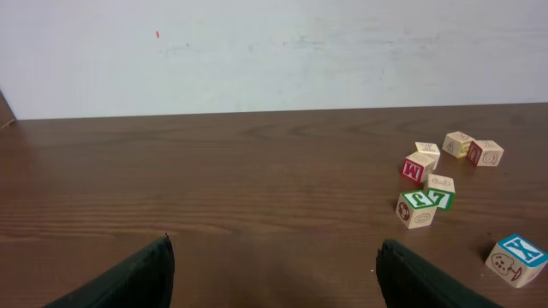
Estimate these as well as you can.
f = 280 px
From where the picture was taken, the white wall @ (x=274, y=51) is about 21.4 in away.
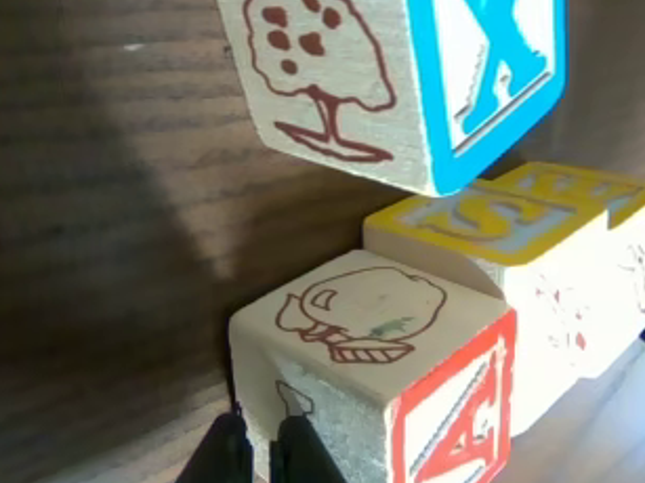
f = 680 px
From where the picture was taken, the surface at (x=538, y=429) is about 8.4 in away.
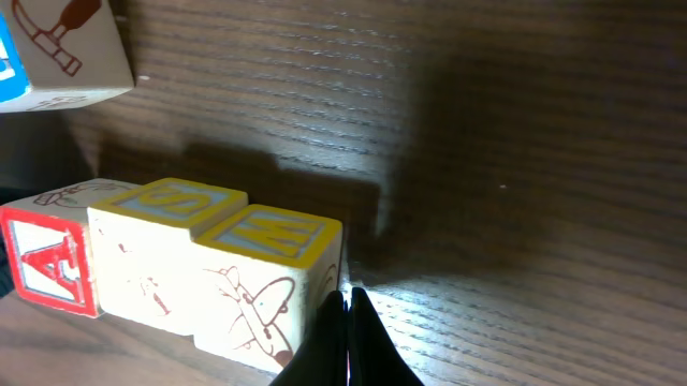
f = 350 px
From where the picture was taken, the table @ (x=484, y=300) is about 3.8 in away.
